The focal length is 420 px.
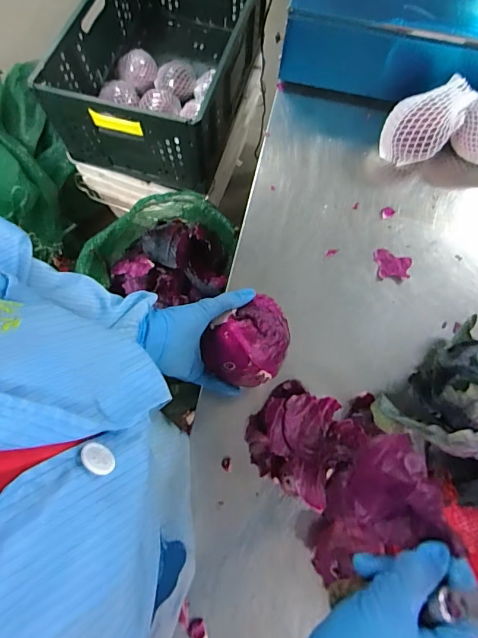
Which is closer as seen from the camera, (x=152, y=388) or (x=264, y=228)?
(x=152, y=388)

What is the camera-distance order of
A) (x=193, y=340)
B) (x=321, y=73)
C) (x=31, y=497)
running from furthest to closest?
(x=321, y=73), (x=193, y=340), (x=31, y=497)

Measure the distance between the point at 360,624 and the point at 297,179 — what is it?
24.46 inches

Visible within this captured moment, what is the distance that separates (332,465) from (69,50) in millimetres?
1067

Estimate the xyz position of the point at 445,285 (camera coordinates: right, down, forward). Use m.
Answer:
(0.343, -0.064, 0.700)

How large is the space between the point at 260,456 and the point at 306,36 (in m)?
0.70

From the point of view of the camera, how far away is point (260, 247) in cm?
70.6

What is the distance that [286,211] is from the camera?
28.42 inches

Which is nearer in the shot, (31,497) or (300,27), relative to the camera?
(31,497)

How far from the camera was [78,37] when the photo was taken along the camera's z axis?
0.93m

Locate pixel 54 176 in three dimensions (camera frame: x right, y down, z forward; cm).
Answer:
(-58.6, -45.9, 125.2)

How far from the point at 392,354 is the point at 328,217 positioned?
0.814 ft

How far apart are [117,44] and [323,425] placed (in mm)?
1214

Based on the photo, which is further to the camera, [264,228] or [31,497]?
[264,228]

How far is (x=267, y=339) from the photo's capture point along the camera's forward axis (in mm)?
519

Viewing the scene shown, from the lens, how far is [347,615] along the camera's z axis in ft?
1.05

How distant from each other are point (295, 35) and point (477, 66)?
336mm

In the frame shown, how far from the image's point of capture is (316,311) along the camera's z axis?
2.267 feet

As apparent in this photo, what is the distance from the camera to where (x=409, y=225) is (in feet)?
2.36

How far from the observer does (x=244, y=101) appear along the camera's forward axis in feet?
3.96

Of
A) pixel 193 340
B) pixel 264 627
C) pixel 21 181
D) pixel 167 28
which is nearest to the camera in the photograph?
pixel 193 340

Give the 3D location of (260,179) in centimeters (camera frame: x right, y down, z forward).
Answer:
(4.1, -26.1, 73.0)

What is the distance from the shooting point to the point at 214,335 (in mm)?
534
